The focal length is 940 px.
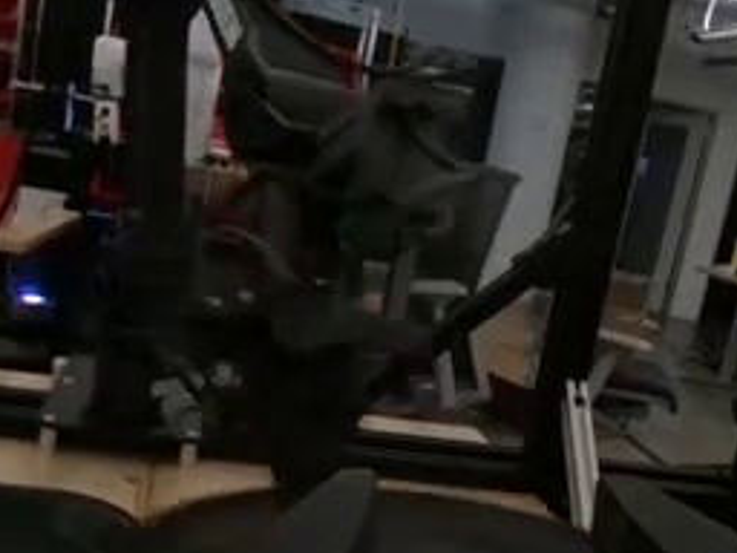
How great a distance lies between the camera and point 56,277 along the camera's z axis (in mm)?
2517

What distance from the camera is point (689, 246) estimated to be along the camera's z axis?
5.050 meters

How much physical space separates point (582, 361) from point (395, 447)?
186 mm

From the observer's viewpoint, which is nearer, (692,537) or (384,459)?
(692,537)

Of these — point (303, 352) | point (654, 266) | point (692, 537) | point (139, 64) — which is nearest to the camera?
point (692, 537)

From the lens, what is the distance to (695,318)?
487.7 cm

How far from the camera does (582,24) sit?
17.995 feet

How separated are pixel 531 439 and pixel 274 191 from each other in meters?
0.396

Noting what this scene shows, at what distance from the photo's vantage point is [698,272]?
5029 mm

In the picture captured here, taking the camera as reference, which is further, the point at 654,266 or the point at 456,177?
the point at 654,266

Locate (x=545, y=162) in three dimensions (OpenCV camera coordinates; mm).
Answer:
(1036, -653, 5464)

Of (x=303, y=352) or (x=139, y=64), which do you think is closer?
(x=303, y=352)

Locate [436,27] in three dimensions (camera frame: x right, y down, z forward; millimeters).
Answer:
(394, -1406, 5446)

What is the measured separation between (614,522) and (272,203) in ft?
1.511

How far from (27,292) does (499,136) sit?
353.7 cm

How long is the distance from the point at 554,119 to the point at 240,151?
510.1 centimetres

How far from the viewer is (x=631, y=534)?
88 millimetres

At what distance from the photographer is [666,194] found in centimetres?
508.8

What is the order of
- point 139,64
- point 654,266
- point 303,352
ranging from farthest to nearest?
point 654,266, point 139,64, point 303,352

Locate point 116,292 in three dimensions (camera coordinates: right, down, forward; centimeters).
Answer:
(-19.0, 1.3, 72.0)

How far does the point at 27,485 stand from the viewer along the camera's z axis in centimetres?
64.8

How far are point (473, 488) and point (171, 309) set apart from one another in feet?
1.013

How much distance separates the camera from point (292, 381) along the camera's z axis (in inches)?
19.82
